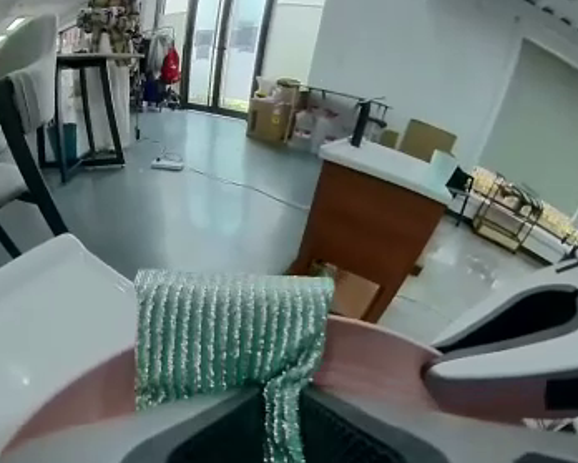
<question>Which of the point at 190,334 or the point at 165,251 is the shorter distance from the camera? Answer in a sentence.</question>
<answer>Of the point at 190,334 and the point at 165,251, the lower depth value goes to the point at 190,334.</answer>
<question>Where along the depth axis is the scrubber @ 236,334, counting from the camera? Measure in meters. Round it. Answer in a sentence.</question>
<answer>In camera coordinates, the scrubber @ 236,334 has a depth of 0.10 m.</answer>
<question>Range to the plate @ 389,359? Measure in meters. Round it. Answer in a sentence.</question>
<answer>The camera sees the plate @ 389,359 at a depth of 0.12 m.</answer>
